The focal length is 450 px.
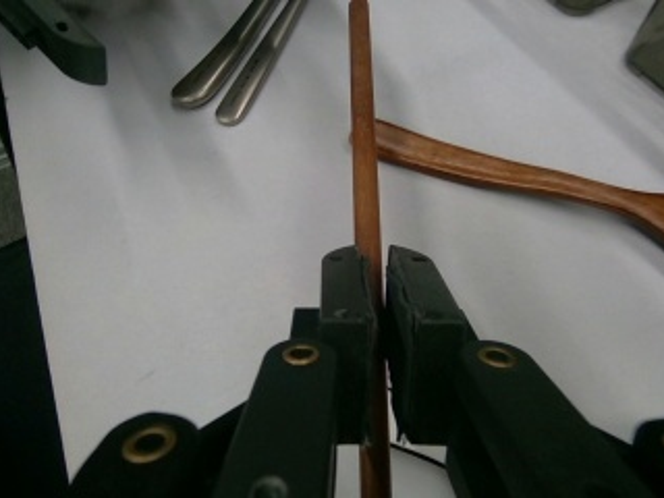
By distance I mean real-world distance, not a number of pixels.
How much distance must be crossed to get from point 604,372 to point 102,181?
0.661 feet

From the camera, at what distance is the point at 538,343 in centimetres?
14.5

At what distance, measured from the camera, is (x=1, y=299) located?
247mm

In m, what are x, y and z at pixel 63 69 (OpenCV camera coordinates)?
(-0.084, -0.056, 0.140)

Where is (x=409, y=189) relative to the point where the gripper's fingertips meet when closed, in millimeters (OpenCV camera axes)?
(23, -30, 64)

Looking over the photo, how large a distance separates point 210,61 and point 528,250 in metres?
0.165

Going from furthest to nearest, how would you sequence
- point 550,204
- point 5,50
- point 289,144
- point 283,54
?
point 5,50
point 283,54
point 289,144
point 550,204

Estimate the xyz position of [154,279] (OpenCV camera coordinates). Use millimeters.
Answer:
(-66, 11, 168)

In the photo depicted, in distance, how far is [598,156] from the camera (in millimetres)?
176

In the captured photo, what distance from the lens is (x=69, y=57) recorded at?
0.135 metres

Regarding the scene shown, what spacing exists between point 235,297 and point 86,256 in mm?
65

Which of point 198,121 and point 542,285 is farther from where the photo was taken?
point 198,121

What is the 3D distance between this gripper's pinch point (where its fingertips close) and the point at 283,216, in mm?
72

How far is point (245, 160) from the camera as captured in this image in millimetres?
191

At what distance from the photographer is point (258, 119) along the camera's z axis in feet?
0.662

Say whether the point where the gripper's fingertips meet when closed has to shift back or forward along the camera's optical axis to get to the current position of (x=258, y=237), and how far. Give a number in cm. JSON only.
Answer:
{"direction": "forward", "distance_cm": 6.0}

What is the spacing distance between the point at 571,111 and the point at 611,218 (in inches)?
2.09

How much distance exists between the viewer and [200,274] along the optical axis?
6.58 inches

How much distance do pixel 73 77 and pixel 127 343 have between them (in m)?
0.089

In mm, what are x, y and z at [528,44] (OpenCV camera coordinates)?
(91, -95, 210)

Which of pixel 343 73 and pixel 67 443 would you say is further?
pixel 343 73

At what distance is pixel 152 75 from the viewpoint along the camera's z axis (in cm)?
22.1

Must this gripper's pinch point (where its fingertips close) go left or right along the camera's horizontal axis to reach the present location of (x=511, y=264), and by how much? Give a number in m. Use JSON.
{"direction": "right", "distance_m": 0.055}

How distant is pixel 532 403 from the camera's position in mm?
57

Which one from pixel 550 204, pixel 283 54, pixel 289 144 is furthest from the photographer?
pixel 283 54

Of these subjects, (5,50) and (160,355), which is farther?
(5,50)

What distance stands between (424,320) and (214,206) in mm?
130
